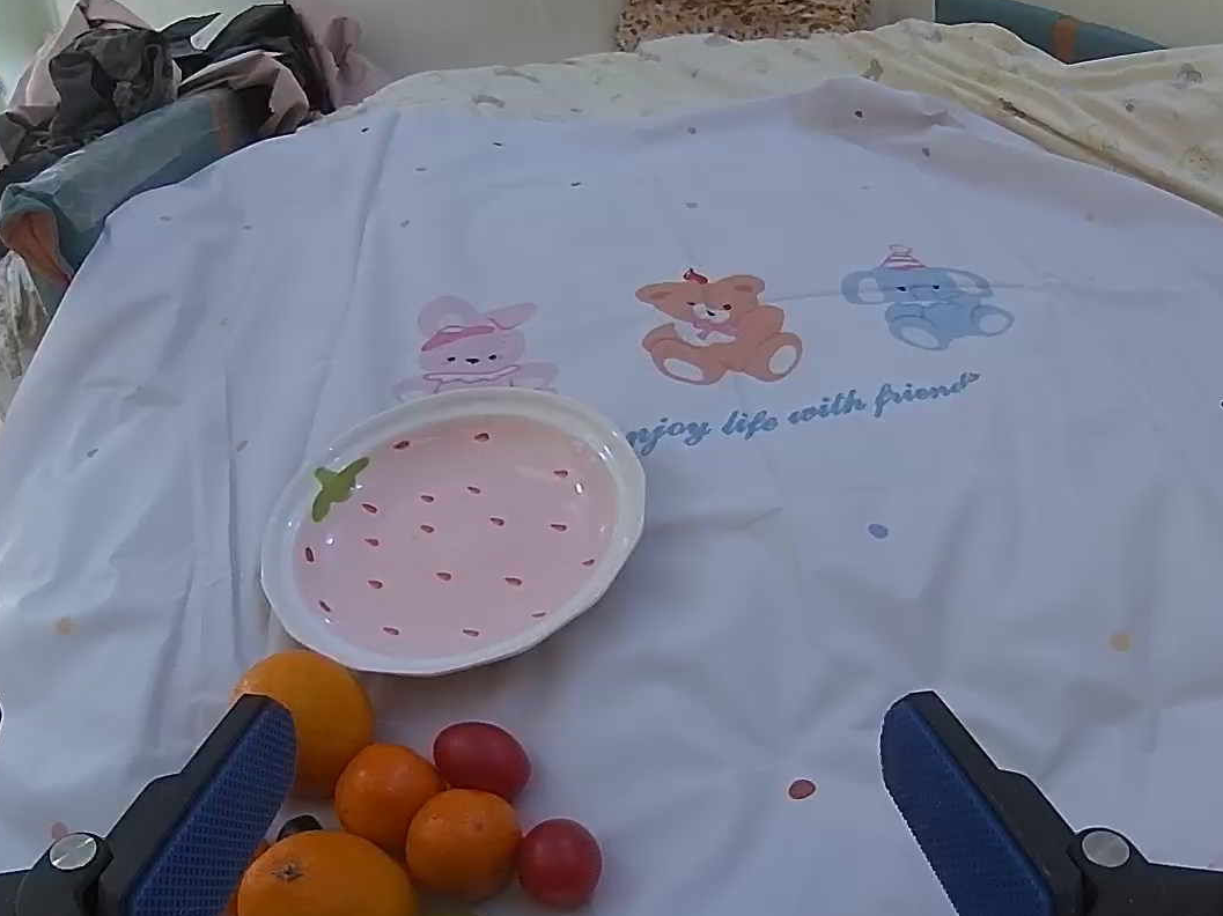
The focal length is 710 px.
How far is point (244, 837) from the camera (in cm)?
8.8
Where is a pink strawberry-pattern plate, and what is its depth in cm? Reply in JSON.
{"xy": [452, 529], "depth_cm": 37.8}
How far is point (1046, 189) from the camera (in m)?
0.579
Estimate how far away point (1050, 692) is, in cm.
24.6
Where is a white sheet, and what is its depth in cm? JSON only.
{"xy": [1159, 555], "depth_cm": 27.2}
